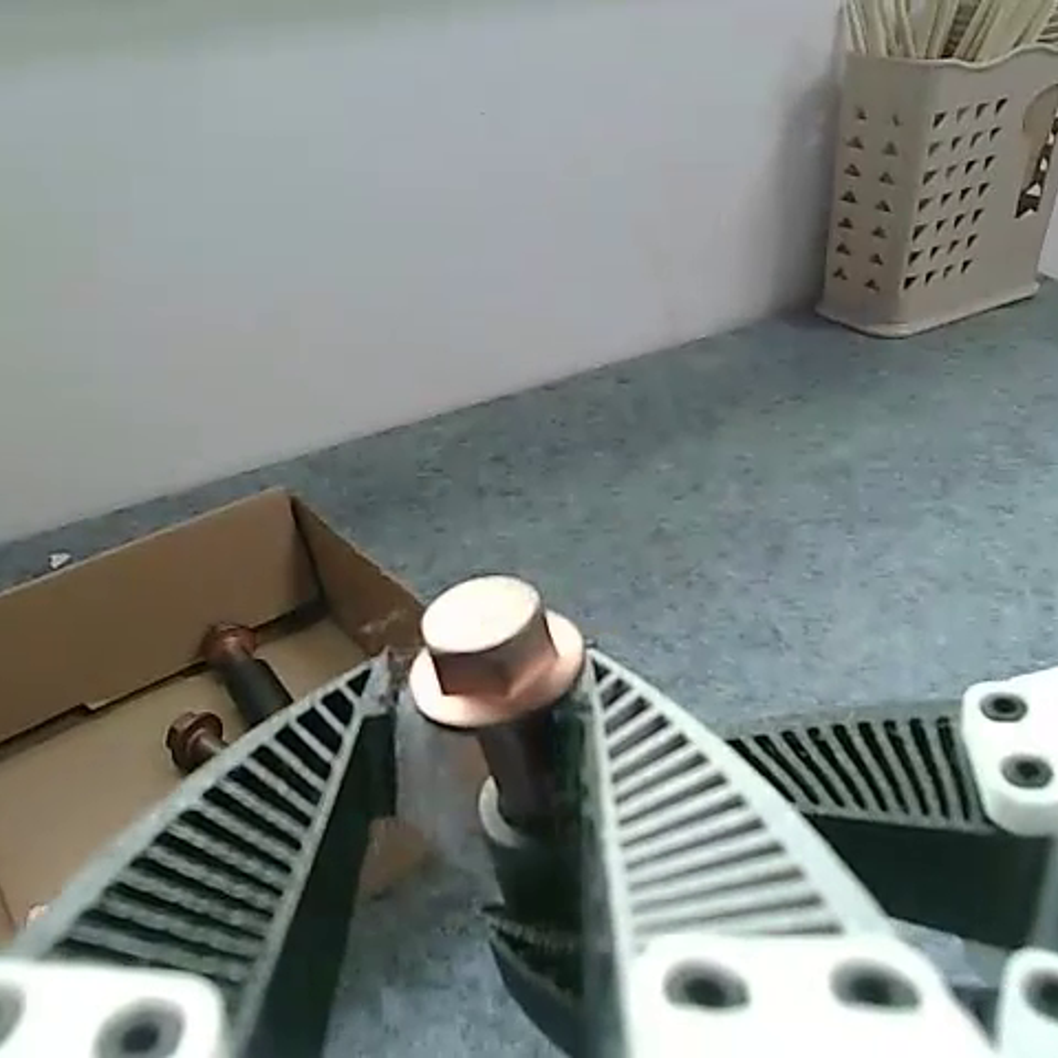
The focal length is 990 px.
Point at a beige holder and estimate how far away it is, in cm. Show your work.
Position in the image: (948, 188)
Edge pixels: (940, 321), (969, 63)
Size in the image = √((969 − 940)² + (321 − 63)²) = 260 px
True size ≈ 15.3 cm
Distance from the camera = focal length × true size ÷ size in the image = 990 × 15.3 ÷ 260 = 58.3 cm
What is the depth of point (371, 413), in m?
0.550
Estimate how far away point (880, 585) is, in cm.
41.0
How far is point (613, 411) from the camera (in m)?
0.560
